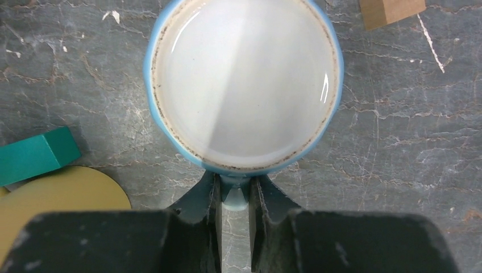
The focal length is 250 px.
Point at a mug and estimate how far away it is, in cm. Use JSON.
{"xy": [243, 61], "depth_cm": 9.1}
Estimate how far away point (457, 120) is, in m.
0.195
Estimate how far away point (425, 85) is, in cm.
18.7
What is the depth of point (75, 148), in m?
0.178
